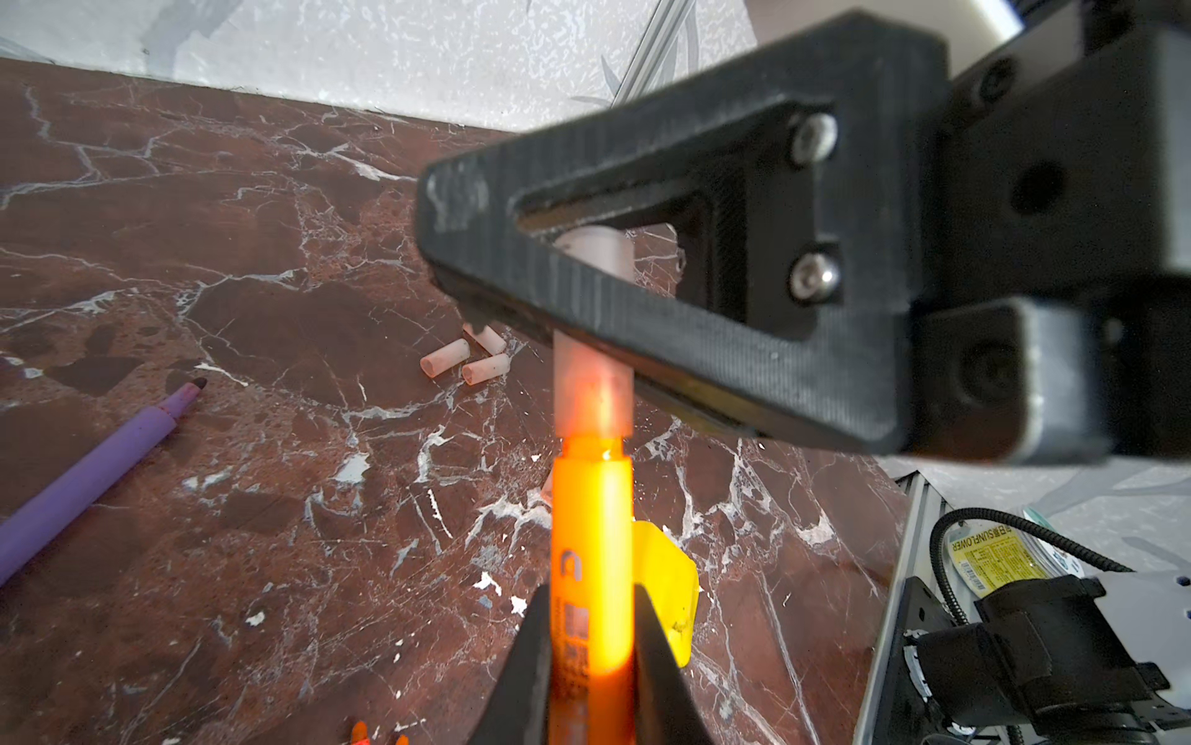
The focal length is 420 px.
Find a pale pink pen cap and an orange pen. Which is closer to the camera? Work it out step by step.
Pale pink pen cap: at (440, 361), depth ≈ 31.0 cm
Orange pen: at (593, 696), depth ≈ 6.3 cm
Comparison: 6.3 < 31.0
Closer to the camera: orange pen
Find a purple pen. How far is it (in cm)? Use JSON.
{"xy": [134, 443], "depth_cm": 19.9}
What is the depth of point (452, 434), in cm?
29.3
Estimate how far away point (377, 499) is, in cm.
24.6
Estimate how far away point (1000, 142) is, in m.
0.06
